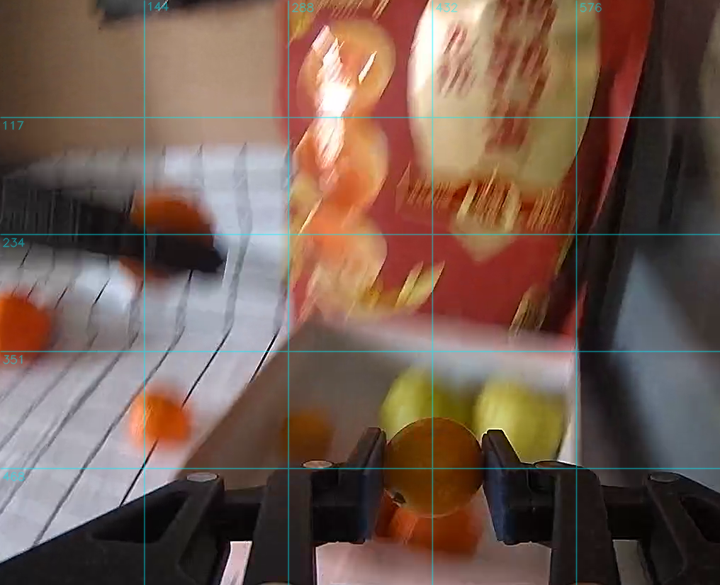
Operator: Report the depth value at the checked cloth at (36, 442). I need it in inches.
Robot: Estimated at 14.2 in.
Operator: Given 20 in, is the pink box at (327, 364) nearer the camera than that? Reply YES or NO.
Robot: YES
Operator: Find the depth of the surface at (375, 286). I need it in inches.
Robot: 15.7 in from the camera.
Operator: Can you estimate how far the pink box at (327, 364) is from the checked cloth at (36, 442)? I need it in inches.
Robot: Approximately 10.0 in.
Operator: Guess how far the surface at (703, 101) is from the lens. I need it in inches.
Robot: Around 11.0 in.
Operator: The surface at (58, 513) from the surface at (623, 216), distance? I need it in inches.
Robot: Estimated: 18.5 in.
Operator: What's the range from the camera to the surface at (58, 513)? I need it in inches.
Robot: Around 11.8 in.
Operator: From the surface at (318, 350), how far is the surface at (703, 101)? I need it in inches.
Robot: Estimated: 13.1 in.
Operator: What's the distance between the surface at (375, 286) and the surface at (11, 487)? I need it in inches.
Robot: Straight line: 12.9 in.
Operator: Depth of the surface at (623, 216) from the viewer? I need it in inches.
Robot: Roughly 14.5 in.
